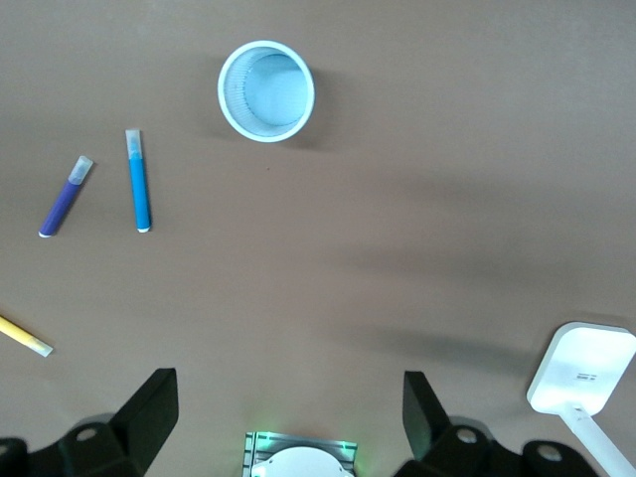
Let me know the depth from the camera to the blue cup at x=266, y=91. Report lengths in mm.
Depth: 447 millimetres.

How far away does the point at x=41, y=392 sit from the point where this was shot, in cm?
About 63.7 centimetres from the camera.

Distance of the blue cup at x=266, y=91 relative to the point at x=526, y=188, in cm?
Estimated: 34.6 centimetres.

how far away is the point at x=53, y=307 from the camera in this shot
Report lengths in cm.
Its depth is about 57.2 centimetres.

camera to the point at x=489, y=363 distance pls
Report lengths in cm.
It's about 59.8 centimetres away.

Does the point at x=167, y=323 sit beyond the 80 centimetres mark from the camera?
no

